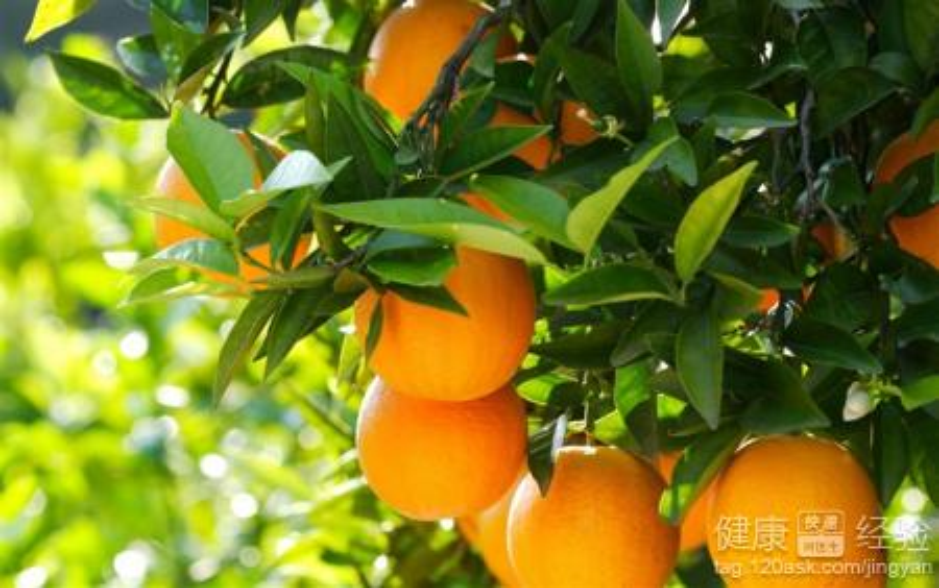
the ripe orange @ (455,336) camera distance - 1.127 m
